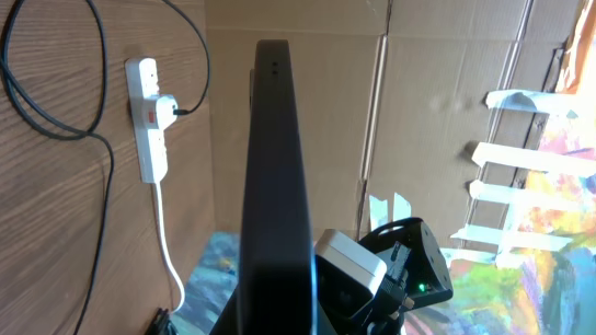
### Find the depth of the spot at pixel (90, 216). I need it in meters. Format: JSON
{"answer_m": 0.461}

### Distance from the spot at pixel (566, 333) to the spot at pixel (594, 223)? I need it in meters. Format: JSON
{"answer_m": 0.398}

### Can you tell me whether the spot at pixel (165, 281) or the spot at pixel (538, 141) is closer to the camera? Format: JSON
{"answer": "spot at pixel (165, 281)"}

